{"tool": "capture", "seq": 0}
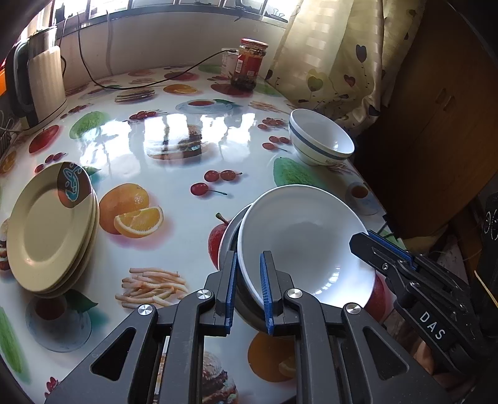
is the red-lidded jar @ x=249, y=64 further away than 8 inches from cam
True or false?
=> True
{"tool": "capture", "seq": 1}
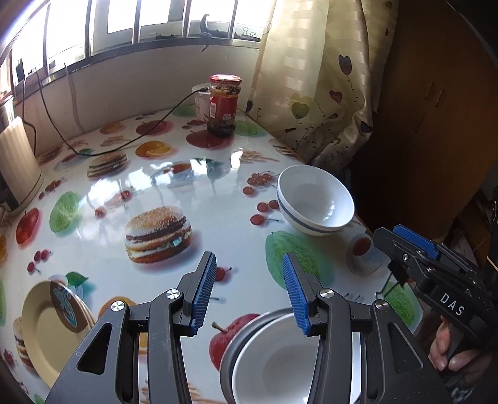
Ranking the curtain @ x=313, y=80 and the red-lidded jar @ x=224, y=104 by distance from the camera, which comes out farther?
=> The curtain
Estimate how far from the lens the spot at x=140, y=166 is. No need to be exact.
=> 12 inches
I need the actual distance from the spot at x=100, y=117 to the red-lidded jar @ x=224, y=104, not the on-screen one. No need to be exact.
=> 15 inches
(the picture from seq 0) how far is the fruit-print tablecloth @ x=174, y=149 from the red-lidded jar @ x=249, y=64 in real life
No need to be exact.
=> 12 inches
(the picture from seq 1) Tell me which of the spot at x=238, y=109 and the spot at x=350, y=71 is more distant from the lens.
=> The spot at x=238, y=109
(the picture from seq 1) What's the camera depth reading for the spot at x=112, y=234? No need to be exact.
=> 8 inches
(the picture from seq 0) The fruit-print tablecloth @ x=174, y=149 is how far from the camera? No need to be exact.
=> 9 inches
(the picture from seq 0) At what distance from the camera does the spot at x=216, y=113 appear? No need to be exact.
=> 12 inches
